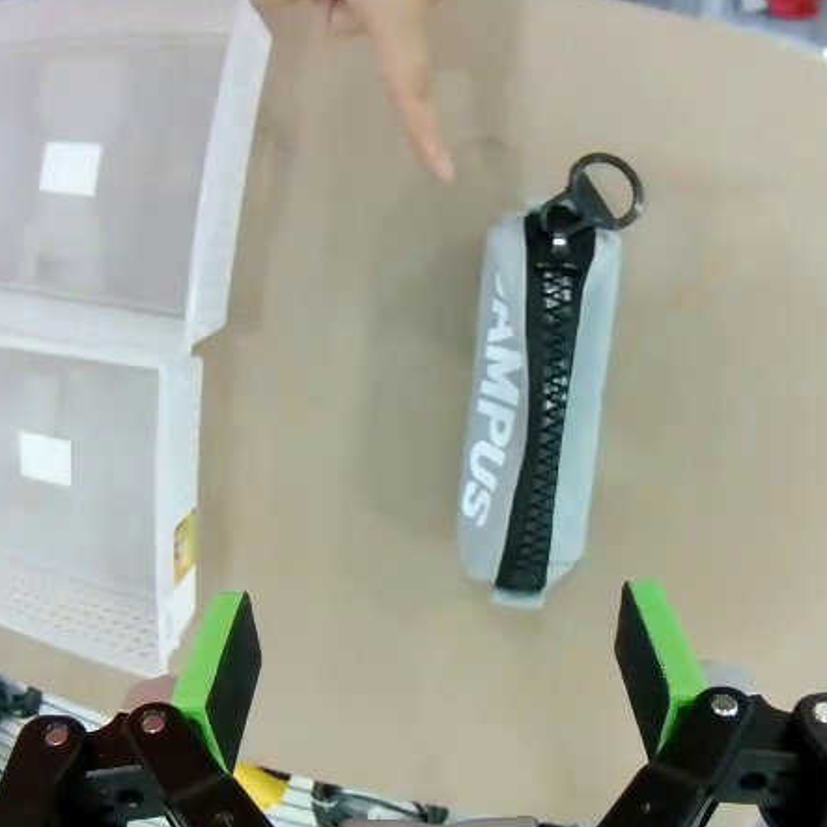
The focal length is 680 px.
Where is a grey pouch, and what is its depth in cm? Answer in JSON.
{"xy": [553, 256], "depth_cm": 31.2}
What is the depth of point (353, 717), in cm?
47.2
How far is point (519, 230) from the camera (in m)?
0.327
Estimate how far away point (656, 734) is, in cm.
10.4
